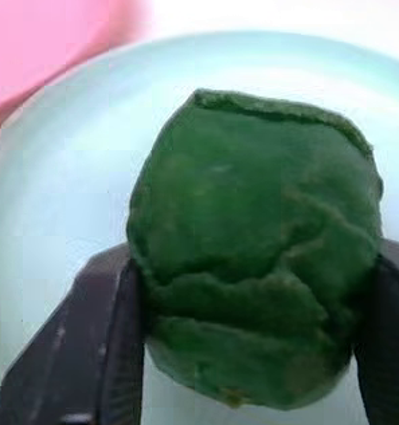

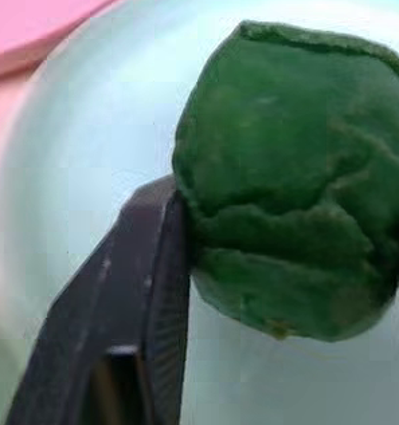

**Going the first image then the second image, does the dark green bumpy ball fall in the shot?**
No.

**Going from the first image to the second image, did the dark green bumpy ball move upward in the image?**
Yes.

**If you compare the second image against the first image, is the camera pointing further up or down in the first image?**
Up.

